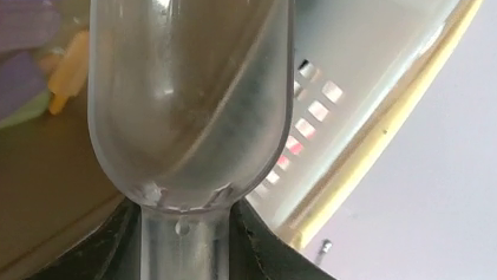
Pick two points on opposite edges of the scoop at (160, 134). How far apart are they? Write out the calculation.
Actual size ≈ 5.5 cm
Edges: (91, 133), (284, 137)
Size in pixels = √((284 - 91)² + (137 - 133)²) = 193 px
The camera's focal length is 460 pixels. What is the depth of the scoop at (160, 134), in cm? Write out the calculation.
Depth = focal length × actual size / size in pixels = 460 × 5.5 / 193 = 13.1 cm
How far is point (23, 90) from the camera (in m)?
0.17
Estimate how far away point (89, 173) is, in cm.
16.8
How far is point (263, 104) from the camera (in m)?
0.13
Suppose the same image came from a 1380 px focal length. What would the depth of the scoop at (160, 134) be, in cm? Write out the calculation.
Depth = focal length × actual size / size in pixels = 1380 × 5.5 / 193 = 39.3 cm
